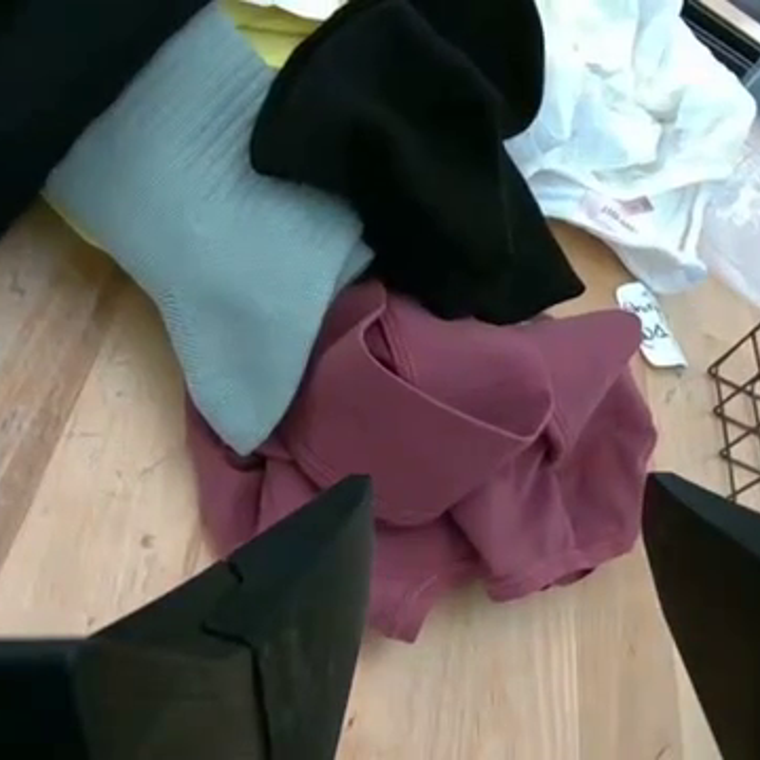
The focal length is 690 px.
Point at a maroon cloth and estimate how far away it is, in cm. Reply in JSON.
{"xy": [480, 457], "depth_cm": 19.5}
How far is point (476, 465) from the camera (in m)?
0.196
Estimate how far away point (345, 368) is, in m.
0.196
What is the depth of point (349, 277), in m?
0.223
